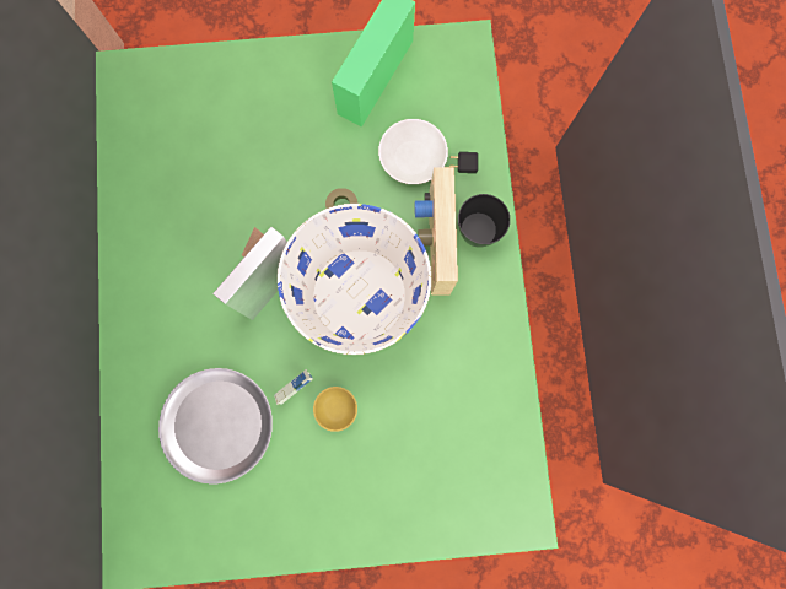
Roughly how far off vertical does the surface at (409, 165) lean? Roughly 90°
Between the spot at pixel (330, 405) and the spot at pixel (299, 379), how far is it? Roughly 7.7 cm
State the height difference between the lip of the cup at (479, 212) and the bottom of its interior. Roughly 7.3 cm
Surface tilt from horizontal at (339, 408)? Roughly 1°
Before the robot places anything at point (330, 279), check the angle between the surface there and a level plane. Roughly 0°
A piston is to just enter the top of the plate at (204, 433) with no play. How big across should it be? Roughly 20.5 cm
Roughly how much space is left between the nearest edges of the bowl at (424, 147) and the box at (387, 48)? Roughly 5.5 cm
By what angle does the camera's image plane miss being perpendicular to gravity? Roughly 10°
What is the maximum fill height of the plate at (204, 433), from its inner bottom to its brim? Roughly 1.6 cm
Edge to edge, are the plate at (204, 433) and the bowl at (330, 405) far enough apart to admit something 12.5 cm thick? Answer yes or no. No
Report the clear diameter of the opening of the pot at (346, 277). Roughly 24.5 cm
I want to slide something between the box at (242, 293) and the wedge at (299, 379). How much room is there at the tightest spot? Roughly 13.8 cm
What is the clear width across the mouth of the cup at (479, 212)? Roughly 9.3 cm
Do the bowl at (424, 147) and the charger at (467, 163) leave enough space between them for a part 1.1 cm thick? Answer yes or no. Yes
